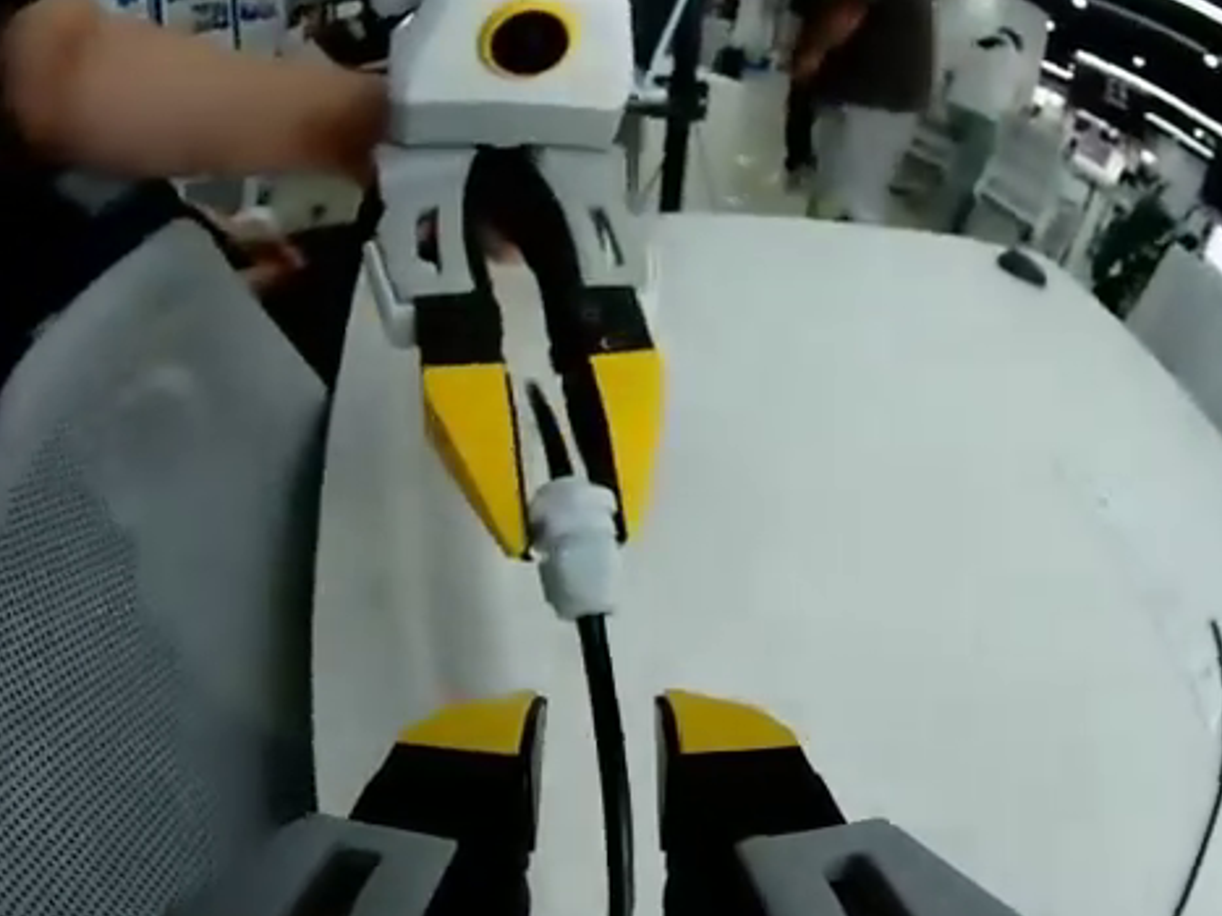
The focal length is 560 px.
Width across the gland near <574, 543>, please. ~0.7 inches.
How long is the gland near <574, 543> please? ~1.3 inches.
